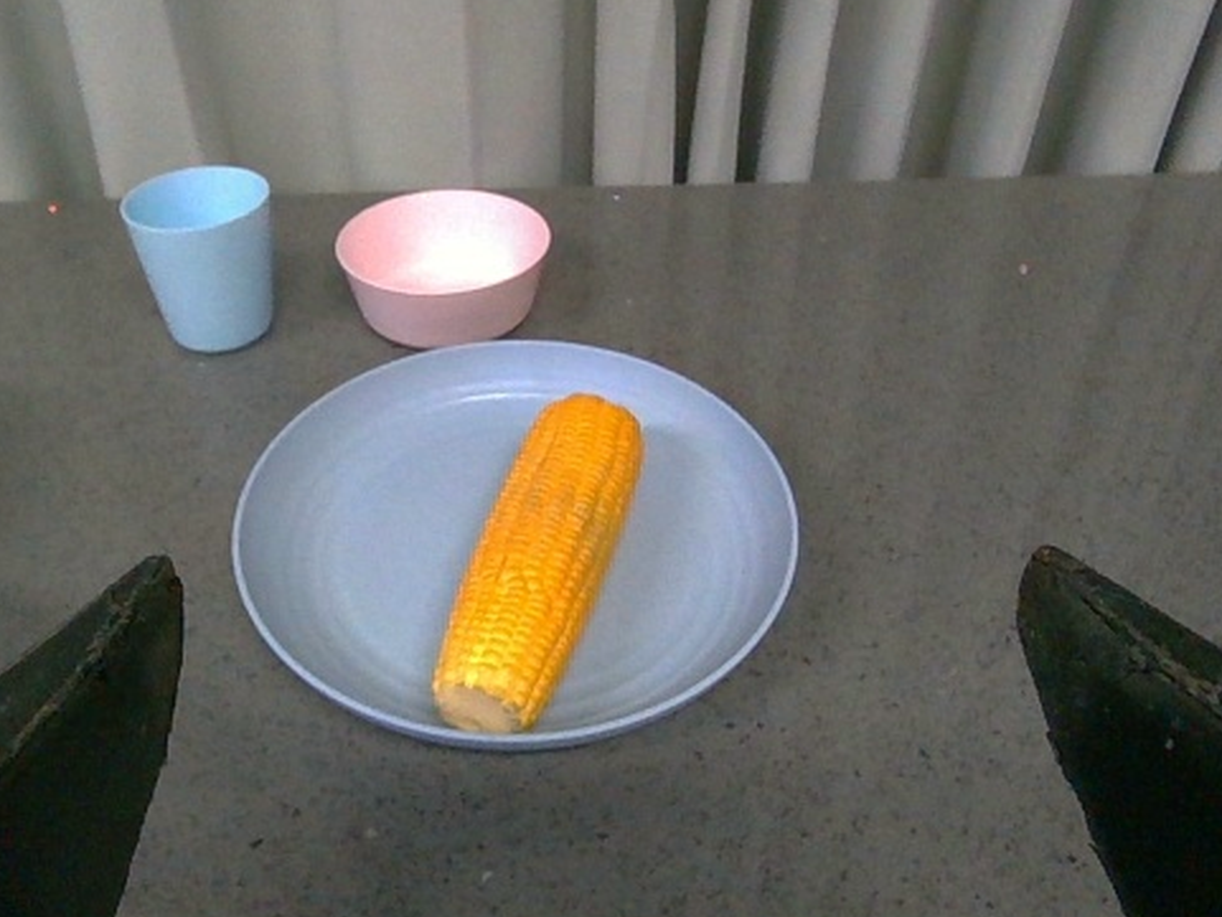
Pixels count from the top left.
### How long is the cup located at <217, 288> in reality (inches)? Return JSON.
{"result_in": 4.0}

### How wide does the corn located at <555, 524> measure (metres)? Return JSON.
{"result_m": 0.046}

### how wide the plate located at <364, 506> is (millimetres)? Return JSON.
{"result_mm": 214}

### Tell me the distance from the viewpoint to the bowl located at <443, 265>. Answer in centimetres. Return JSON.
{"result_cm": 60.0}

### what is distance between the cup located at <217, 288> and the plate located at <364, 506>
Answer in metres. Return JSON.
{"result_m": 0.159}

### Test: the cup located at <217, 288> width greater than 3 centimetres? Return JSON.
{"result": true}

